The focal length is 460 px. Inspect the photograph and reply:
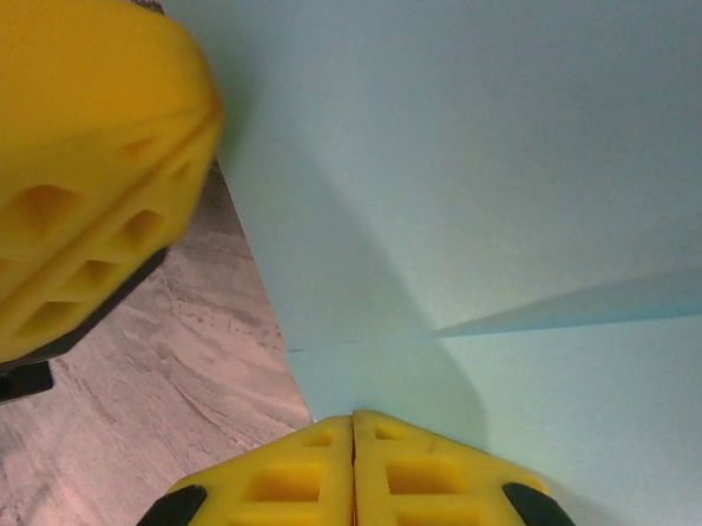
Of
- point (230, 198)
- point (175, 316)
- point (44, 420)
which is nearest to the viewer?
point (230, 198)

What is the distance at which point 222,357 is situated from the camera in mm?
128

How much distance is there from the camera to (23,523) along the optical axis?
507 millimetres

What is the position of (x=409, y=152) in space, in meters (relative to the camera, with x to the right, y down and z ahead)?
(0.009, -0.017, 0.073)

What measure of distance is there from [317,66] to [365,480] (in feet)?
0.224

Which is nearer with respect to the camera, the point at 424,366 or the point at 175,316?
the point at 424,366

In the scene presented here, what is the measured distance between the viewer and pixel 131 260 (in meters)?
0.086

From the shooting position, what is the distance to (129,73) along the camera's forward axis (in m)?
0.061

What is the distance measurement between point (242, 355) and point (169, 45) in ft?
0.254

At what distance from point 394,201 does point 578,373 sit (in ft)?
0.124

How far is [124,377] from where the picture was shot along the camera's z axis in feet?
0.604

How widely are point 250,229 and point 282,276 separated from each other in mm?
14

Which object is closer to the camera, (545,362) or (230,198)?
(545,362)

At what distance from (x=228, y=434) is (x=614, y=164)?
0.123 m

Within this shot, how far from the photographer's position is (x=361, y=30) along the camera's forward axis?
74mm

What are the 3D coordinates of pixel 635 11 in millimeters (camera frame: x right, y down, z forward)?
(31, -28, 50)

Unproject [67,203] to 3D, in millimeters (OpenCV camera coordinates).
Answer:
(-39, -8, 64)

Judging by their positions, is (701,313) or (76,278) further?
(76,278)

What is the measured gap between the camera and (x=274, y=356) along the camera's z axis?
0.110m

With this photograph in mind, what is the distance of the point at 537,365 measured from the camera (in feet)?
0.217

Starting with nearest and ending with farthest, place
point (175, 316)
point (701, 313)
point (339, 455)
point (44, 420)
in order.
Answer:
point (701, 313), point (339, 455), point (175, 316), point (44, 420)

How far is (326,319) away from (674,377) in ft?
0.195

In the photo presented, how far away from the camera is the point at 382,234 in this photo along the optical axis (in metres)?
0.080
